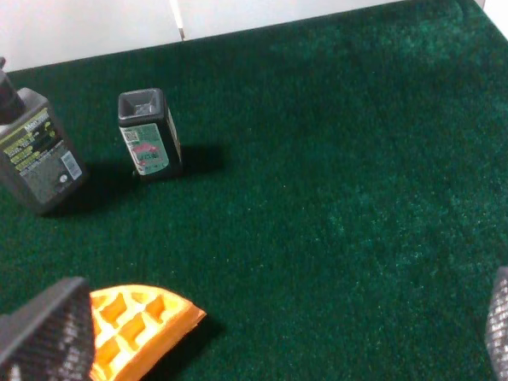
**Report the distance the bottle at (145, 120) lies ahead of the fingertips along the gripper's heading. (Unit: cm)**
34.6 cm.

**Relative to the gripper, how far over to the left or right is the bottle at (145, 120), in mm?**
Left: 115 mm.

